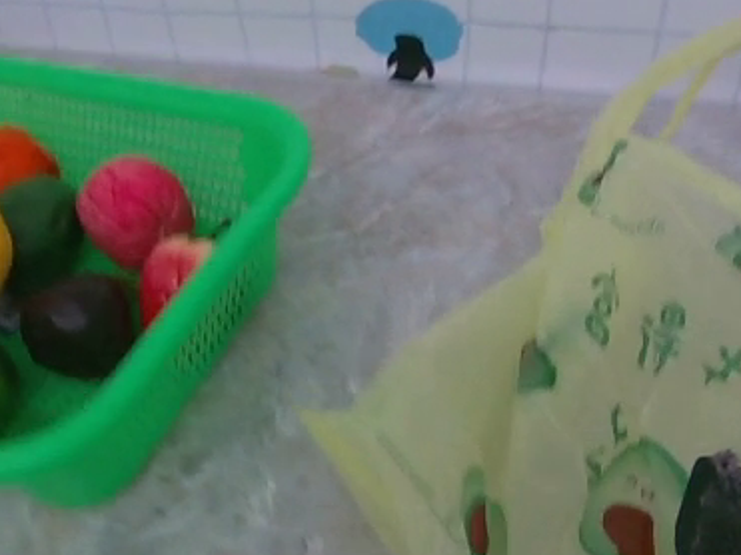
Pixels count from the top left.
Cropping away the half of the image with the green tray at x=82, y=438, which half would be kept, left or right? Right.
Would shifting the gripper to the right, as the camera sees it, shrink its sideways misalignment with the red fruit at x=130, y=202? No.
